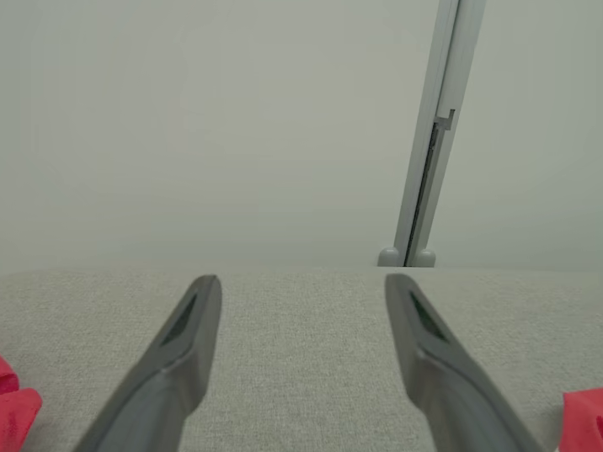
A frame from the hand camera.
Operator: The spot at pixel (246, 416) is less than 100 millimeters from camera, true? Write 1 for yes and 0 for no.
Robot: 0
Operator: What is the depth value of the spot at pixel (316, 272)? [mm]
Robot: 443 millimeters
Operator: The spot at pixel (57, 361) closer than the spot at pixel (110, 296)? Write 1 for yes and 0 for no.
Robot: 1
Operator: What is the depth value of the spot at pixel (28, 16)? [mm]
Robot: 612 millimeters
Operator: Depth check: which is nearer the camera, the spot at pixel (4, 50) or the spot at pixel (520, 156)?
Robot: the spot at pixel (4, 50)
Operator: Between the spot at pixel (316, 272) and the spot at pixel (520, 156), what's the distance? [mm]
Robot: 512 millimeters
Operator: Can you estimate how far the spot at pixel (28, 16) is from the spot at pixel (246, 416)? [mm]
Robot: 660 millimeters
